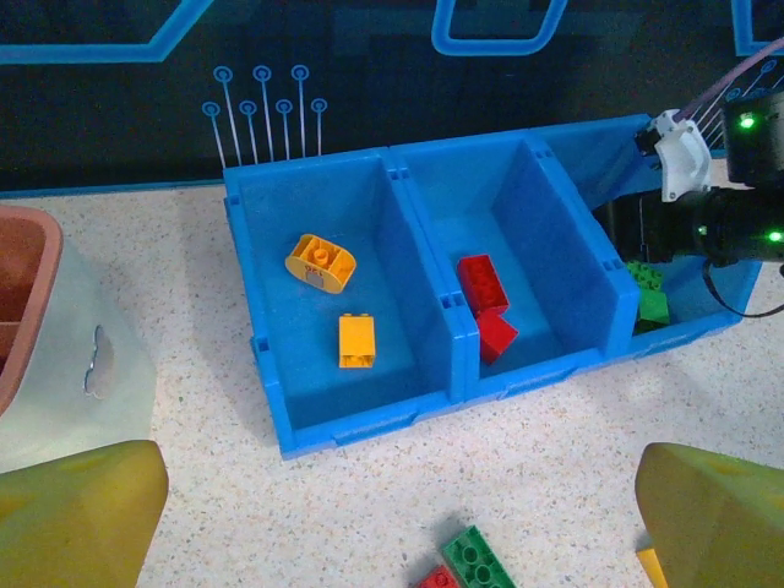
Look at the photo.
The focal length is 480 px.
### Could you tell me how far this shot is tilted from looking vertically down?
about 31°

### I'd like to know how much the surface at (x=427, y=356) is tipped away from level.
about 89°

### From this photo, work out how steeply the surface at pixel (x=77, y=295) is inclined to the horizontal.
about 87°

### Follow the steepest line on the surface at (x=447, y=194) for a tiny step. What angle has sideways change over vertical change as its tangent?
about 2°

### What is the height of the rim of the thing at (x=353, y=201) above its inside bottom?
about 0.110 m

